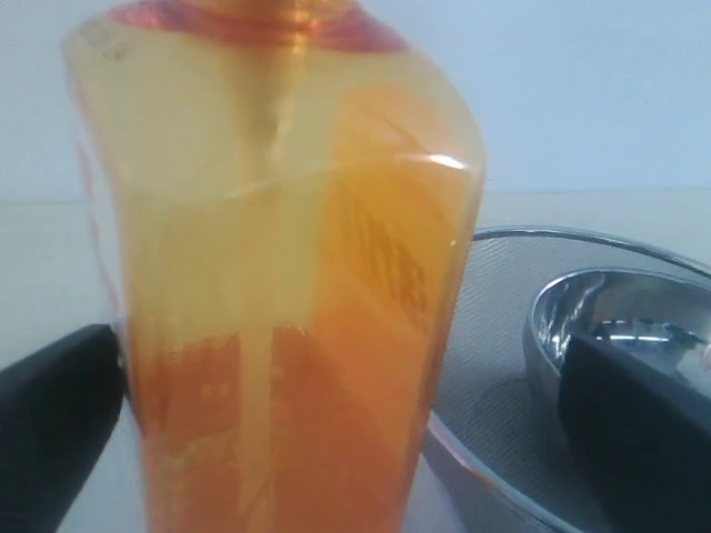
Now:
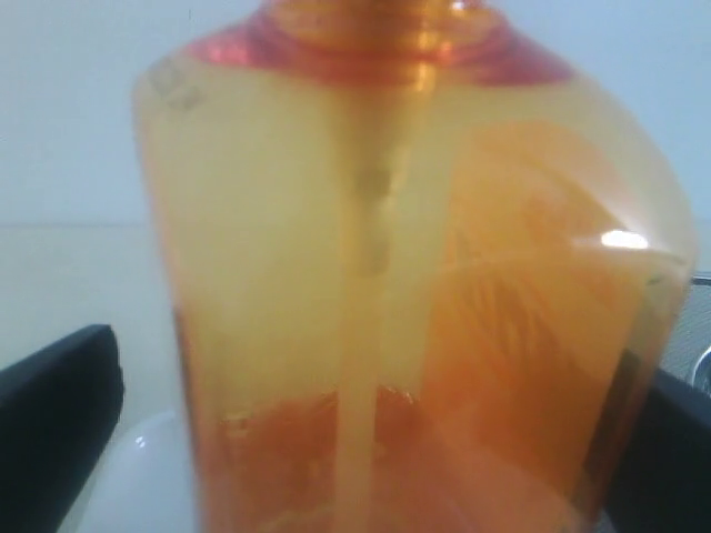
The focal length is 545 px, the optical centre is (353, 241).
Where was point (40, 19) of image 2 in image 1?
out of view
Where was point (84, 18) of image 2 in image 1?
out of view
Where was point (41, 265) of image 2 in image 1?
out of view
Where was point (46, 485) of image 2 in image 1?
on the gripper
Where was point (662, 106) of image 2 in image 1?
[523, 88]
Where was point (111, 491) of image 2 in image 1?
hidden
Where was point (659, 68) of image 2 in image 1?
[519, 54]
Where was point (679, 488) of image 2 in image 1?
on the gripper
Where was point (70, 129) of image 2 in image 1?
out of view
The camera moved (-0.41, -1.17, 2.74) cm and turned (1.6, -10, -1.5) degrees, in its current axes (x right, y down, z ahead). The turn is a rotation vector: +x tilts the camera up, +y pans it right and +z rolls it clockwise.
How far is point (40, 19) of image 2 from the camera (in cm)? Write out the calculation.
Same point in image 1: out of view, so can't triangulate
Depth ≈ 39.6 cm
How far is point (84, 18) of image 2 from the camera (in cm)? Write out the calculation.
Same point in image 1: out of view, so can't triangulate
Depth ≈ 39.6 cm
